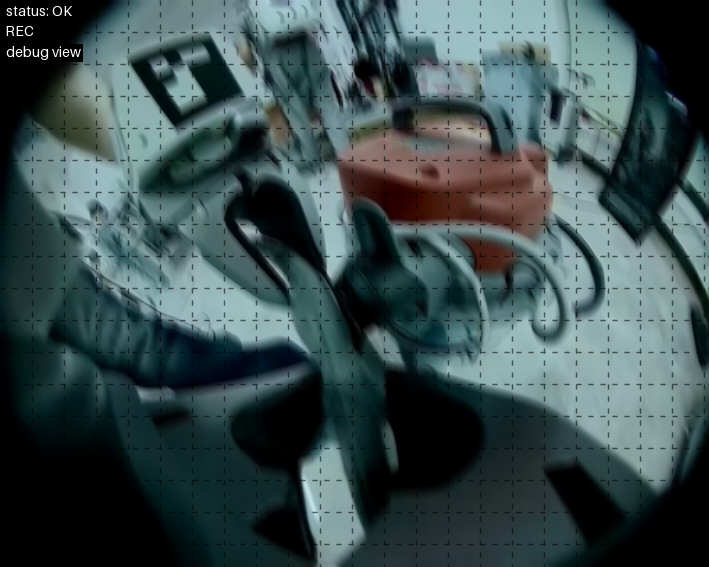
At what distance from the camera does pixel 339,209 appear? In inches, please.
37.3
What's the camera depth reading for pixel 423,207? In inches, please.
3.9
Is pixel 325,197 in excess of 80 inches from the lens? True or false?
false
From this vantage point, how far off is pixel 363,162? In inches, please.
4.9
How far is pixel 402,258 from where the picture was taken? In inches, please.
4.4
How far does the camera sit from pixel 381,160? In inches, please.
4.7
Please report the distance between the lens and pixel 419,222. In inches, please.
4.3
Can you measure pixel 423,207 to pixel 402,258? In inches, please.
1.5
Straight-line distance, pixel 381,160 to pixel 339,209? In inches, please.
35.8
